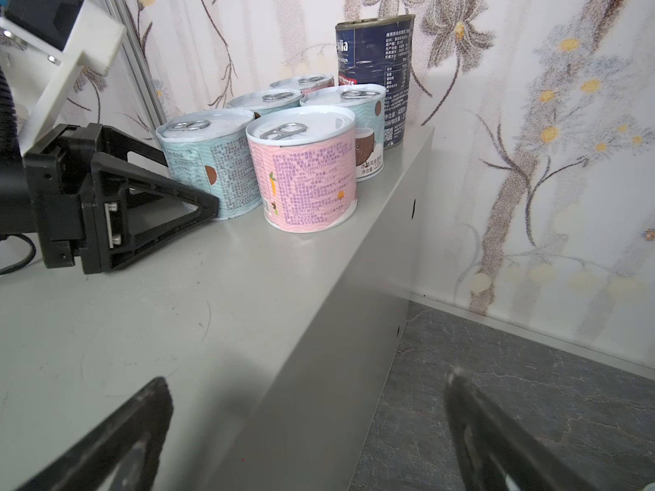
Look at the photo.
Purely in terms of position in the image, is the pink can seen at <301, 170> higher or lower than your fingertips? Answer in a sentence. The pink can seen at <301, 170> is higher in the image.
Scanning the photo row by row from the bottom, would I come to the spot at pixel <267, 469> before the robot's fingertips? Yes.
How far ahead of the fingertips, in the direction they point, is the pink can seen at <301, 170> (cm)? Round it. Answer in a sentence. The remaining forward travel before the fingers are even with the pink can seen at <301, 170> is 11 centimeters.
